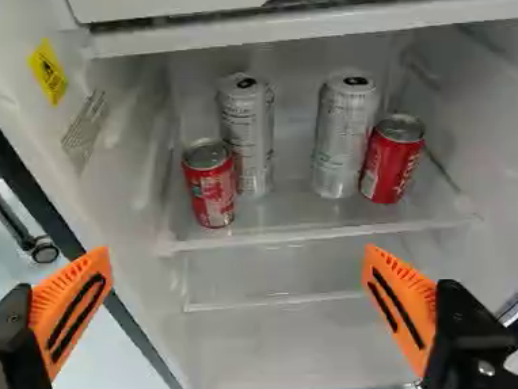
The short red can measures 0.056 m across.
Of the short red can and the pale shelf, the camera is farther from the pale shelf.
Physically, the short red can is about 0.109 m in length.
